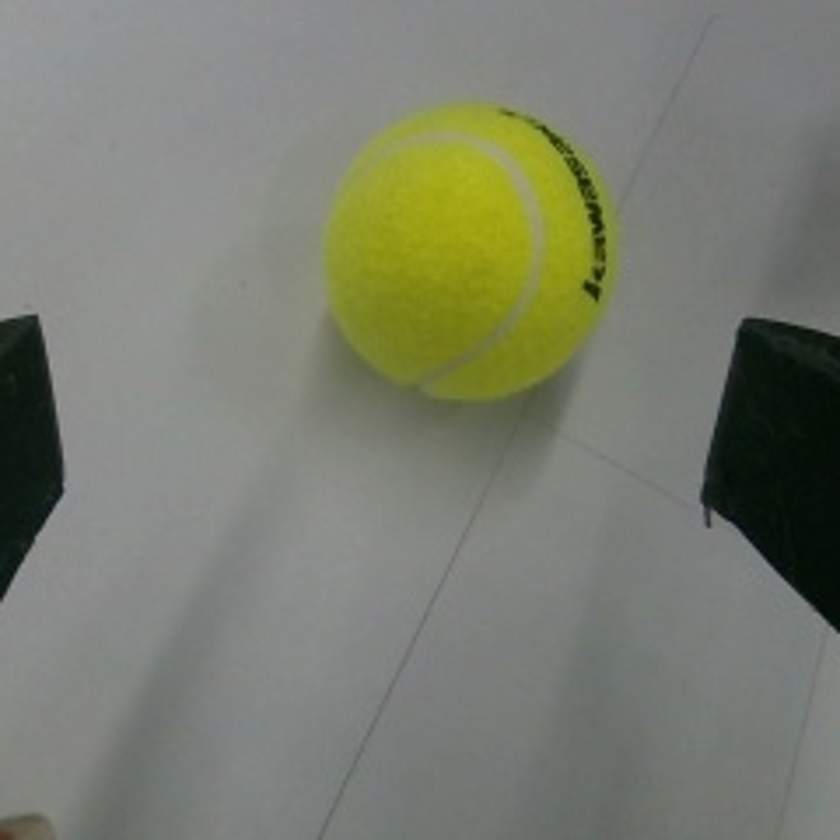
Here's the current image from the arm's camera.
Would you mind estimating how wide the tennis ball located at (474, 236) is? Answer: 6.1 cm.
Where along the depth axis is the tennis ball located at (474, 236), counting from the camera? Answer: 14.7 cm.
